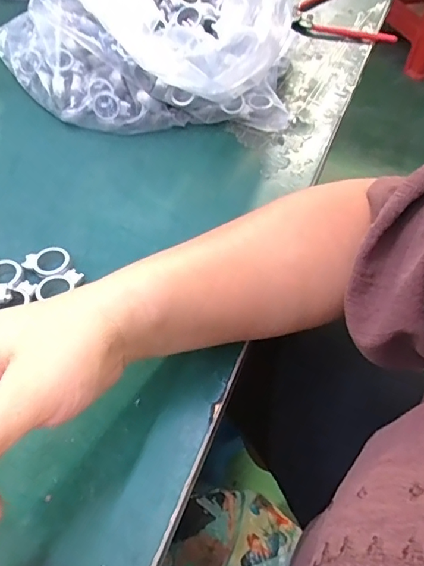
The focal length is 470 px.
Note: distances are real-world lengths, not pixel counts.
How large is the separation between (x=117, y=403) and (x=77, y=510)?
60 millimetres

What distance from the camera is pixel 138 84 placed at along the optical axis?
42.3cm

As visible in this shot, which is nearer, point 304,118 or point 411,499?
point 411,499

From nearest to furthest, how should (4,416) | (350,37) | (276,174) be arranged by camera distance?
(4,416) → (276,174) → (350,37)

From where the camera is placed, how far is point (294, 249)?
27.5cm

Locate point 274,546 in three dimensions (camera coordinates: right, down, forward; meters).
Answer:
(0.107, 0.448, 0.788)

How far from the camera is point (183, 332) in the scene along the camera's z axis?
0.833 feet

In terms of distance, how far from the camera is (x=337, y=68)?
492 mm

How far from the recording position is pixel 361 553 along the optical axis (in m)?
0.21

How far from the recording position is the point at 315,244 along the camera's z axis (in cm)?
27.9

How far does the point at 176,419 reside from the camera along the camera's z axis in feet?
0.91

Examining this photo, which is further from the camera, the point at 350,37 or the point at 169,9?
the point at 350,37

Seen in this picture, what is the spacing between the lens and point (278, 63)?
1.542ft

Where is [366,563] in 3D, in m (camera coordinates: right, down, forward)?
(0.069, 0.126, 0.206)

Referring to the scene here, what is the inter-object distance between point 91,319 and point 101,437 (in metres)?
0.10

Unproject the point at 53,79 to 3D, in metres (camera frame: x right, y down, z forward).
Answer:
(-0.142, -0.184, 0.428)

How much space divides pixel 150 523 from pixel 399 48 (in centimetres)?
191.3

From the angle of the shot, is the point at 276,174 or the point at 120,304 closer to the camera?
the point at 120,304

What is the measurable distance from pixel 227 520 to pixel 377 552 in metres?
0.49

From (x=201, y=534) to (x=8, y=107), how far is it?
0.52m

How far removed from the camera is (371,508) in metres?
0.22

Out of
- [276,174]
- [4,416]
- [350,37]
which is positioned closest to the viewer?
[4,416]

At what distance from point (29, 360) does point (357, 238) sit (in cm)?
19.8
